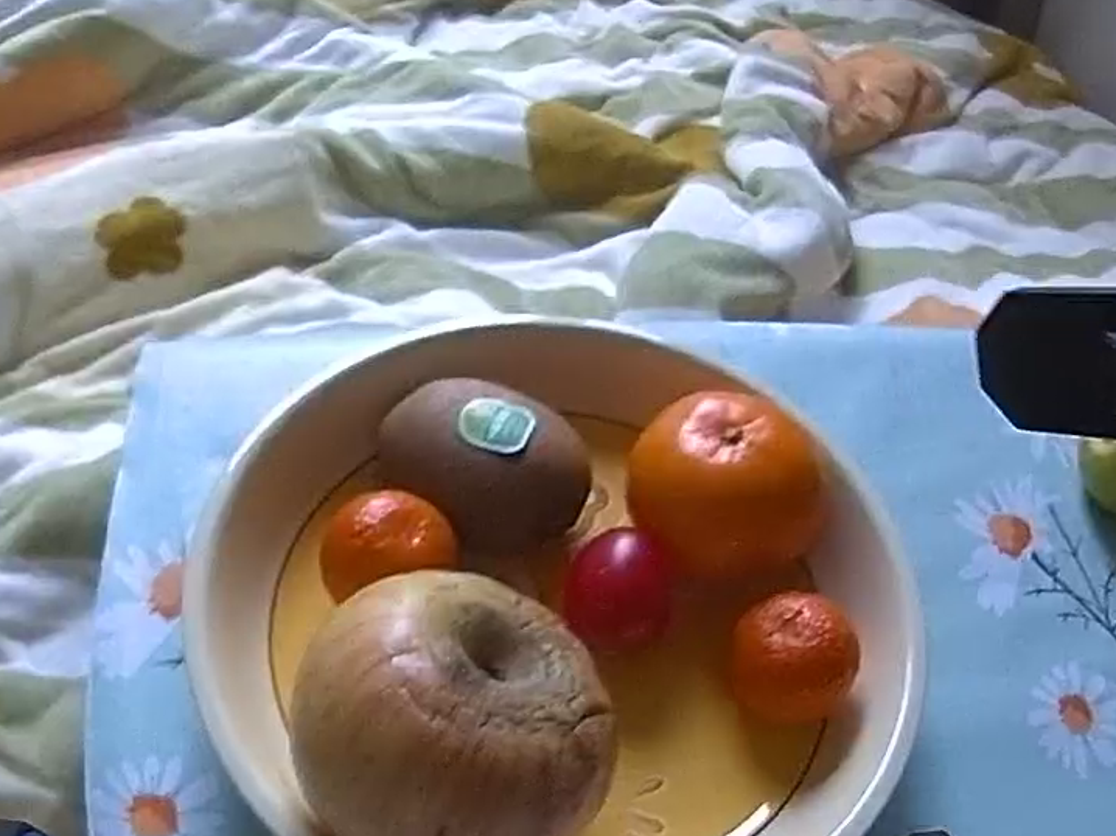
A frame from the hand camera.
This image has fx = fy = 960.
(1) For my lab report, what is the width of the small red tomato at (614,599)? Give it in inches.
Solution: 1.2
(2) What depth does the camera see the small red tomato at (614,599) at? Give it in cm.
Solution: 25.3
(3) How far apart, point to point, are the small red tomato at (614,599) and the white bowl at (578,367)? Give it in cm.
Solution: 9.2
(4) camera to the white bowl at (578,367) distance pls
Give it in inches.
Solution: 12.2
